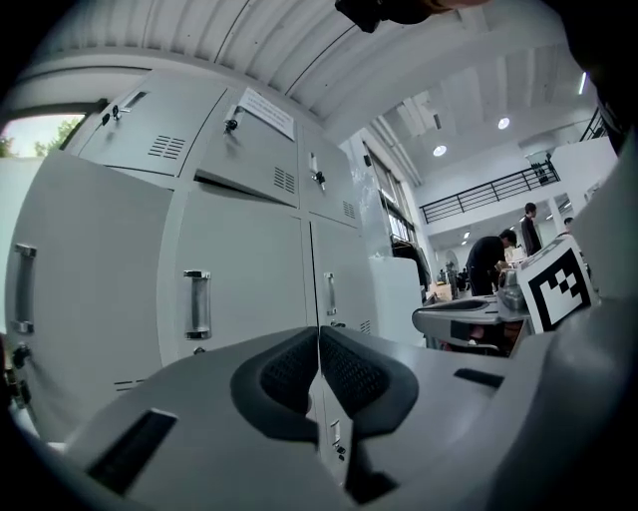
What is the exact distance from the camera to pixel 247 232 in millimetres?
290

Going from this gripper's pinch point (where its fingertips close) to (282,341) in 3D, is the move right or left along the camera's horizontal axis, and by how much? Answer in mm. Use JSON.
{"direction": "left", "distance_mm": 31}

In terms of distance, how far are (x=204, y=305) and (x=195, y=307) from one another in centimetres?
1.5

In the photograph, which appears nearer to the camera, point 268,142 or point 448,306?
point 448,306

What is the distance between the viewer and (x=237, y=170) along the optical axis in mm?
277

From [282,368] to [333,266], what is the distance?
1.246ft

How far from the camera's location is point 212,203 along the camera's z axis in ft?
0.822

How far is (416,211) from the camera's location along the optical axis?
5434 millimetres

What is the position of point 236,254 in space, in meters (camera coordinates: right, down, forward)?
(-0.158, 0.003, 0.265)

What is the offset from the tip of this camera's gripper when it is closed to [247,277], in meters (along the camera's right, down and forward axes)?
(-0.146, -0.005, 0.160)

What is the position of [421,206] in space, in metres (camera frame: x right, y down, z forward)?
(4.574, -2.097, 5.942)

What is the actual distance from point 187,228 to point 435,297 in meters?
2.113

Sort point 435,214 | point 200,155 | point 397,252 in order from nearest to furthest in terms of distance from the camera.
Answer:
point 200,155
point 397,252
point 435,214

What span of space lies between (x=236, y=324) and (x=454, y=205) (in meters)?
7.793

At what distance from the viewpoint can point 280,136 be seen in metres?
0.407

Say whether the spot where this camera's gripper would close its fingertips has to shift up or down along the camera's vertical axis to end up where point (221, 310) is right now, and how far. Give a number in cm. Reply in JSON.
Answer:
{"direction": "down", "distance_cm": 4.6}

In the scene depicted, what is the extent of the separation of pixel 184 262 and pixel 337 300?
36.9 centimetres

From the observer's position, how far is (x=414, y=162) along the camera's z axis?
16.736 feet

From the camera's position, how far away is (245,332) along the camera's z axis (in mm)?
239

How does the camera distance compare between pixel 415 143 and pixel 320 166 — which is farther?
pixel 415 143

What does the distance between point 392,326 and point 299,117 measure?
1890 millimetres

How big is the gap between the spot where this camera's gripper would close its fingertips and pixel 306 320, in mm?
254

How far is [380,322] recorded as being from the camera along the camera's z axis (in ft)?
1.772

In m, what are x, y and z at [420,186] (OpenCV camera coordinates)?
(4.649, -3.081, 5.942)

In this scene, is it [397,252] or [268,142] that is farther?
[397,252]

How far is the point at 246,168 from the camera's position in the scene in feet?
0.971

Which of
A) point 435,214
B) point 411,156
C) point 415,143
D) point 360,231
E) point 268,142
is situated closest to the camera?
point 268,142
